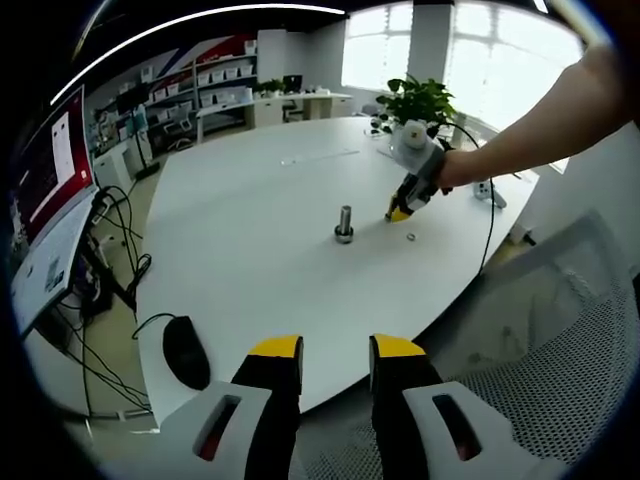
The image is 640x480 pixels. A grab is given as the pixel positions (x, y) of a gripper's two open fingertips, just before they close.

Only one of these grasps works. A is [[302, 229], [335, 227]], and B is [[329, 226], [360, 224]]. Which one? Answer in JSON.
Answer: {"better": "B", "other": "misses"}

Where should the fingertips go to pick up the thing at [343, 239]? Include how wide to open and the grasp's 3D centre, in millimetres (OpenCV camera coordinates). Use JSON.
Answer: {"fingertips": [[327, 222], [362, 226]], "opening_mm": 62, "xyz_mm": [21, -33, 369]}

